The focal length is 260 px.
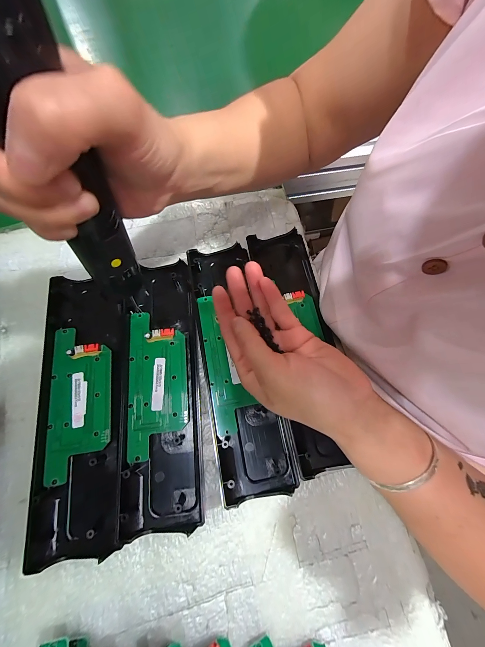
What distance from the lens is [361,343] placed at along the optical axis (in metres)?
0.200

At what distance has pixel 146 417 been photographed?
23.7 cm

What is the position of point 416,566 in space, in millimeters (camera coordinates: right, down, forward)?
(149, 208, 221)

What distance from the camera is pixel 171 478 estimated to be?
23.1 centimetres

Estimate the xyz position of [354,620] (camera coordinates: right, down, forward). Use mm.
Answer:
(90, 238, 207)

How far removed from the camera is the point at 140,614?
8.02 inches

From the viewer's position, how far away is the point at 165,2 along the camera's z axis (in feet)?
1.562

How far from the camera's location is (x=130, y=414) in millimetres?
238

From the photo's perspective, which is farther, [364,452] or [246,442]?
[246,442]

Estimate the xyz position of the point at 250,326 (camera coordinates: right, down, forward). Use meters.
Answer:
(0.006, 0.002, 0.195)

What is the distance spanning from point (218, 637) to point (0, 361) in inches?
12.09

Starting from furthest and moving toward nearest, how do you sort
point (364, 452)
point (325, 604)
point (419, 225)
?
point (325, 604) > point (364, 452) > point (419, 225)

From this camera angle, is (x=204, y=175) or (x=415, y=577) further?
(x=415, y=577)

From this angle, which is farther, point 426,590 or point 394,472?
point 426,590

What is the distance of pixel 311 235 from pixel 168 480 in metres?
1.070

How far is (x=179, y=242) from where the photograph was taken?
30.7 centimetres

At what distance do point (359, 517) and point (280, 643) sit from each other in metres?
0.111

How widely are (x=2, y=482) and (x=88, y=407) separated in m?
0.092

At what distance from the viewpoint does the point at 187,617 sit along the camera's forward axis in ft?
0.664

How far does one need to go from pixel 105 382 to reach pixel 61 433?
0.054 meters

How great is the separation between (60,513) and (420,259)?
0.327 metres

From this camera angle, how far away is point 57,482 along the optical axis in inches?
8.62

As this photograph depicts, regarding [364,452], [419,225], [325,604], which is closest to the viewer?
[419,225]
